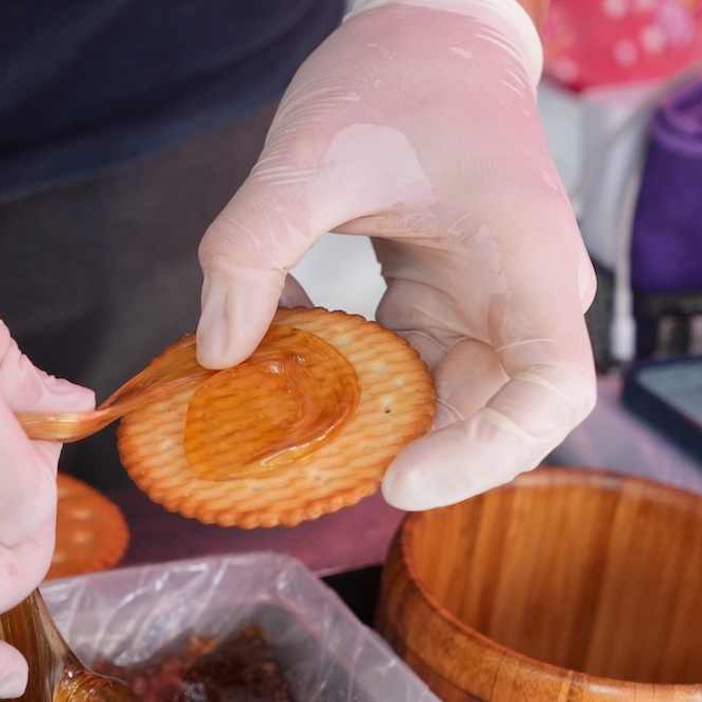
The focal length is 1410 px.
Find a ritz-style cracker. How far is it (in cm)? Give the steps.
Location: (311, 475)
Edges: (143, 490), (430, 383)
Size in pixels = sqrt((430 - 143)^2 + (490 - 383)^2) = 306 px
True size ≈ 6.6 cm
Distance from the camera = focal length * true size / size in pixels = 1410 * 6.6 / 306 = 30.4 cm
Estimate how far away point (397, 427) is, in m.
0.30
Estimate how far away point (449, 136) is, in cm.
31.8
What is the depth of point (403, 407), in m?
0.30
